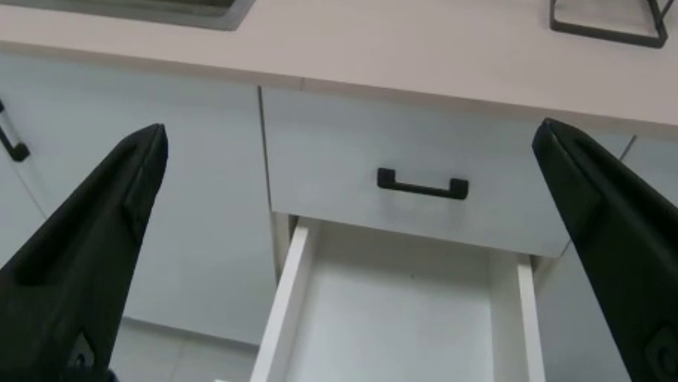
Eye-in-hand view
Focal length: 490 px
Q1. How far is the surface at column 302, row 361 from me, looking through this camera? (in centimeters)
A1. 70.8 centimeters

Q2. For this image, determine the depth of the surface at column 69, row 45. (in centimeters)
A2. 49.9 centimeters

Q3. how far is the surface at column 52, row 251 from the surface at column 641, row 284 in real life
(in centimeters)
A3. 10.6 centimeters

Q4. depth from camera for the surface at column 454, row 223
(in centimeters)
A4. 61.6 centimeters

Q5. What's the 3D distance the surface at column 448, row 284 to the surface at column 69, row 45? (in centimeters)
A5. 62.2 centimeters

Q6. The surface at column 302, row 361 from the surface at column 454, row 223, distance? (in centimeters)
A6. 29.6 centimeters

